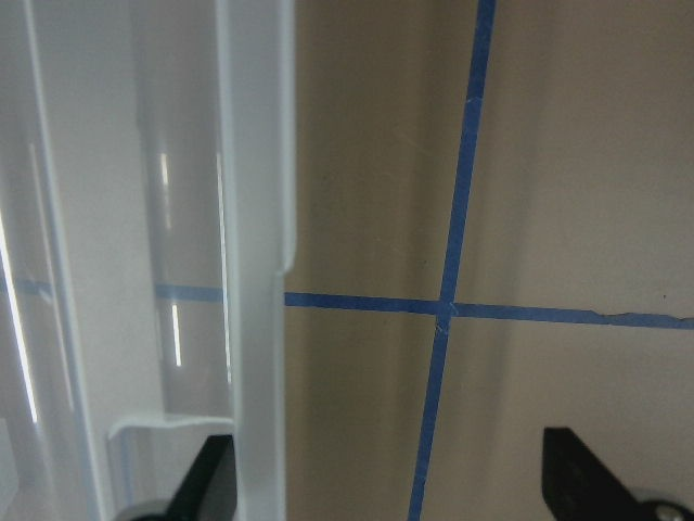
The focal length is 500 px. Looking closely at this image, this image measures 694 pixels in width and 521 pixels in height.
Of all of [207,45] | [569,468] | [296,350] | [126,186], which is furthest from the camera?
[296,350]

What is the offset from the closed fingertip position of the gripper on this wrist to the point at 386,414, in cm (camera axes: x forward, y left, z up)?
(20.7, -1.3, -5.5)

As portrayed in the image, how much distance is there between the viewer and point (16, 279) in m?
0.327

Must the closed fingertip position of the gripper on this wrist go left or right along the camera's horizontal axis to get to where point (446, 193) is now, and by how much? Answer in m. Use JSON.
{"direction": "right", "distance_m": 0.048}

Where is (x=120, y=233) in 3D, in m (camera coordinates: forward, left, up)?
(0.319, 0.148, 0.015)

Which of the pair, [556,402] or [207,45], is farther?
[556,402]

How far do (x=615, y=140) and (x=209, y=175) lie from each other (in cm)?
25.1

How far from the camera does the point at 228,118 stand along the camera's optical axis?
0.299 metres

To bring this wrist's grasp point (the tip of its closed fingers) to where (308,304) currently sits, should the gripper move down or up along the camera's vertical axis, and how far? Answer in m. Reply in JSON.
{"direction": "up", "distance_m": 0.028}

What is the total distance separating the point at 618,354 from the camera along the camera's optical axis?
35.5cm

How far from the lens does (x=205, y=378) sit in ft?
1.159

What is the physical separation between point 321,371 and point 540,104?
225 mm

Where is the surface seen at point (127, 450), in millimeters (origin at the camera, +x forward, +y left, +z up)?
(371, 168, -144)

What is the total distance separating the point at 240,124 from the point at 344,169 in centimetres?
6.8

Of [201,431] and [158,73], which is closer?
[158,73]

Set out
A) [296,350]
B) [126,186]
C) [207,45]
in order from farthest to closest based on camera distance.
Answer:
[296,350] > [126,186] > [207,45]

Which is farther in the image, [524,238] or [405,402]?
[405,402]

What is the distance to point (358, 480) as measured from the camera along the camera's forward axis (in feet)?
1.262

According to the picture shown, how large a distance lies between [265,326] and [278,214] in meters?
0.079

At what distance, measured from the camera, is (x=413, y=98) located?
29.8 cm

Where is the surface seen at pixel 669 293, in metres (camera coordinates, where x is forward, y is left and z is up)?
(0.342, -0.216, -0.025)

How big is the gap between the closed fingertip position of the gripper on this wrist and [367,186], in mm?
187

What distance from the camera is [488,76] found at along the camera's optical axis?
295 mm

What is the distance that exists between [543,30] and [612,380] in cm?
24.4

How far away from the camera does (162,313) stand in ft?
1.106

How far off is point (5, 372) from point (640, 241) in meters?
0.441

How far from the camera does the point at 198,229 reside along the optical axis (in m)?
0.320
